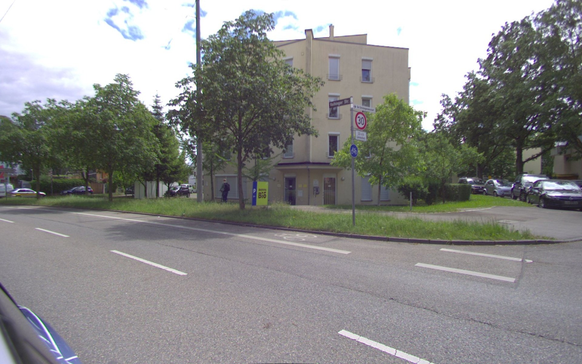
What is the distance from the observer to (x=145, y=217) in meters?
15.3

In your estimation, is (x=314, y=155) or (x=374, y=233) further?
(x=314, y=155)

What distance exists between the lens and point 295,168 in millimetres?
21553

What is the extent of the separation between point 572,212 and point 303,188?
14.7 m

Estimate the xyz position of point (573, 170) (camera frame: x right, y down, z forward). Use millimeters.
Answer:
(40946, -1419, 43068)

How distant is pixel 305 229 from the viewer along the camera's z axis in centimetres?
977

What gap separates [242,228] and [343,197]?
44.1 ft

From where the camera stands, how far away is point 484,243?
24.6 feet

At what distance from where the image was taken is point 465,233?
816 cm

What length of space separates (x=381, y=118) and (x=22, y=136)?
2709cm

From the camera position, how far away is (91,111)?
1918 cm

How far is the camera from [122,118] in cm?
1970

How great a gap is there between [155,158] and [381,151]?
16.7 metres

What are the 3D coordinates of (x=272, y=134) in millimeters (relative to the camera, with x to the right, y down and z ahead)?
(-552, -1829, 12330)

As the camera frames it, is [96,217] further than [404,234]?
Yes

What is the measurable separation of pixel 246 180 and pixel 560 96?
85.9 feet

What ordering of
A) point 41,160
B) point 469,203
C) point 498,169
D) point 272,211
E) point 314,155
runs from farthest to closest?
point 498,169 → point 41,160 → point 314,155 → point 469,203 → point 272,211

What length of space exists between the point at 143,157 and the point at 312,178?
1215cm

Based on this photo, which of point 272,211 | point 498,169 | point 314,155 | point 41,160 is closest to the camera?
point 272,211

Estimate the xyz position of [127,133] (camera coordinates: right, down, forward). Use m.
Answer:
(-10.94, -3.16, 20.86)

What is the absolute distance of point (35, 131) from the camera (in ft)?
89.9

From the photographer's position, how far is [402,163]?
17282 millimetres
